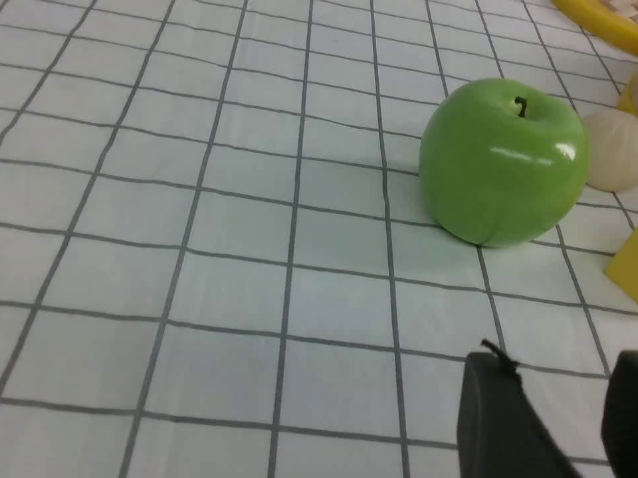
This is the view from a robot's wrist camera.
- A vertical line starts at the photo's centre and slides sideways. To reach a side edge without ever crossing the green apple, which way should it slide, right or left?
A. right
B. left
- B
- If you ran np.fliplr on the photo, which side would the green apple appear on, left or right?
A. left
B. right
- A
